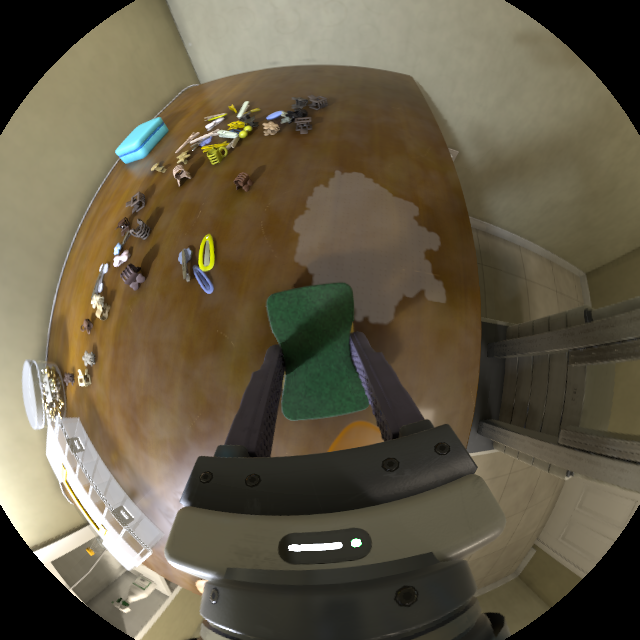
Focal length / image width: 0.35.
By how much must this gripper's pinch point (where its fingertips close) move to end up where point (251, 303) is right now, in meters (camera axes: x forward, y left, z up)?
(0.028, 0.060, 0.036)

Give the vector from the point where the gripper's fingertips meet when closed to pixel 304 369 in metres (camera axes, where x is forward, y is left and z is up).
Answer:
(-0.015, 0.008, -0.013)

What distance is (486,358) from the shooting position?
678 mm

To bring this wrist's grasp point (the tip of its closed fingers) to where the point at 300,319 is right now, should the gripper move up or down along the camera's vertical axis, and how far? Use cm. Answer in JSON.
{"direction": "up", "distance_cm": 2.2}

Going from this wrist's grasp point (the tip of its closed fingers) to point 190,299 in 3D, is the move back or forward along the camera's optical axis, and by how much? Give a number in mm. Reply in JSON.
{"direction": "forward", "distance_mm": 31}

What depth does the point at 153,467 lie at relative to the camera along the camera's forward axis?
165mm

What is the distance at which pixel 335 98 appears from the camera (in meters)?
0.264

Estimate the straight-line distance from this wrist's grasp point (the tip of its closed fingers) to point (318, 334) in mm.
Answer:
16

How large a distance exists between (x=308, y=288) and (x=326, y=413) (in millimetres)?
90

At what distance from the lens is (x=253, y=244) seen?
20.6 cm

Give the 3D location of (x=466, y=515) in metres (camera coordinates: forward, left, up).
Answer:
(0.027, -0.031, -0.041)

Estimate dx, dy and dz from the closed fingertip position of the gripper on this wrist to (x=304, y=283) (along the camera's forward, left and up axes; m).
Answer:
(0.030, 0.011, 0.054)

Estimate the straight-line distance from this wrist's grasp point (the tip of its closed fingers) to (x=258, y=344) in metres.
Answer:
0.055

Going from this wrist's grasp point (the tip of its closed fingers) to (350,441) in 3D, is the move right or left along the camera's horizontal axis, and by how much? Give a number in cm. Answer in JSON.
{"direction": "right", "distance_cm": 2.8}

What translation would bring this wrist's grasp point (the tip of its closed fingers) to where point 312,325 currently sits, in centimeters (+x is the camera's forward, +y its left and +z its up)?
(-1.0, 0.3, 1.8)

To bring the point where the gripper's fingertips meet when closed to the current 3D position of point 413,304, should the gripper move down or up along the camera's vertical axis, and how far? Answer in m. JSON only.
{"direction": "up", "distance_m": 0.036}

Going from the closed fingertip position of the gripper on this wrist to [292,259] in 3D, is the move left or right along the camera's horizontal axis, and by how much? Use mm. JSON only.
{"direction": "left", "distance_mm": 23}

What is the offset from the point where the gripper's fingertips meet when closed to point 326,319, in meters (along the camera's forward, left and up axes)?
(-0.010, -0.007, 0.022)

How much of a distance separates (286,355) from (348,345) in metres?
0.044
